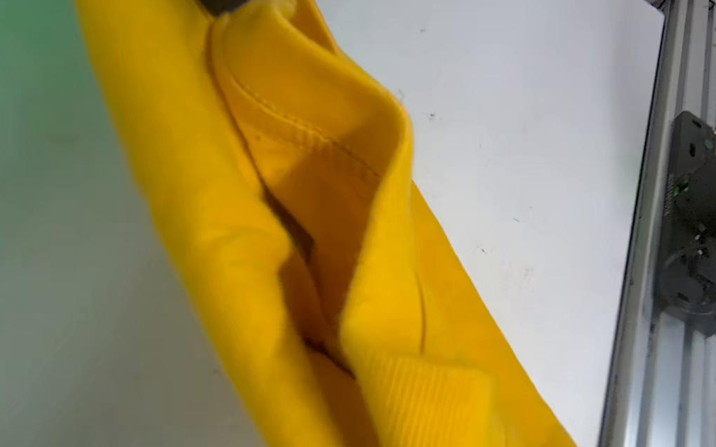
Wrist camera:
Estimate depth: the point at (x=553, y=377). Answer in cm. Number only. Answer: 25.4
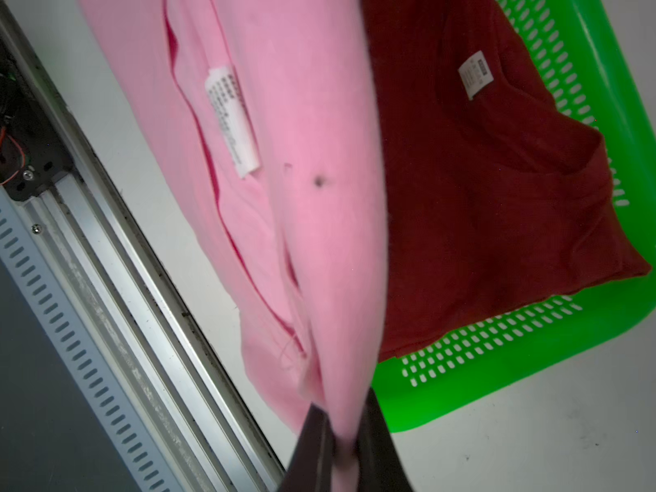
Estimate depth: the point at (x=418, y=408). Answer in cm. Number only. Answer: 18.6
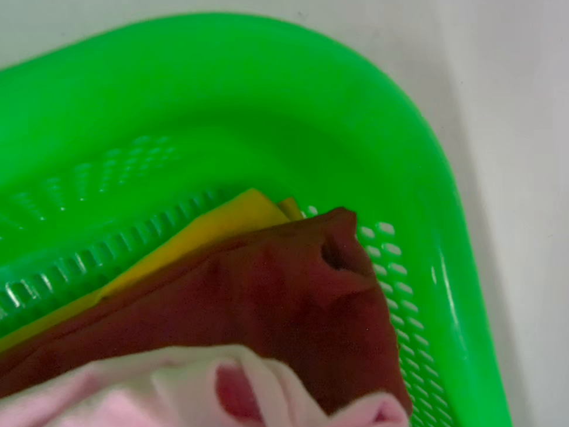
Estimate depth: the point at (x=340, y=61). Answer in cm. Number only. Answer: 9.3
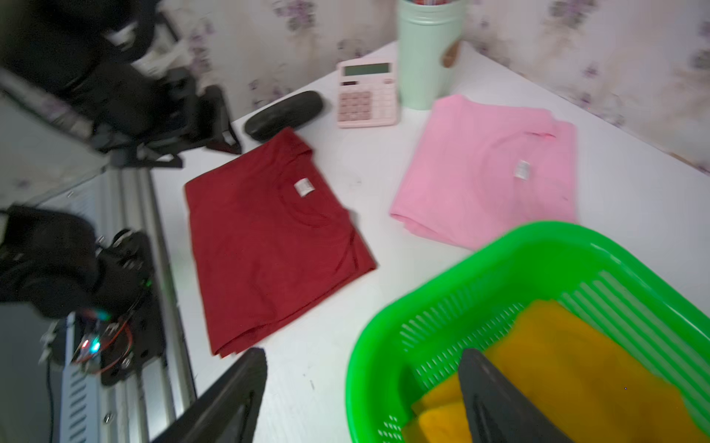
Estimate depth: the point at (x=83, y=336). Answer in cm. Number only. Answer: 31.1
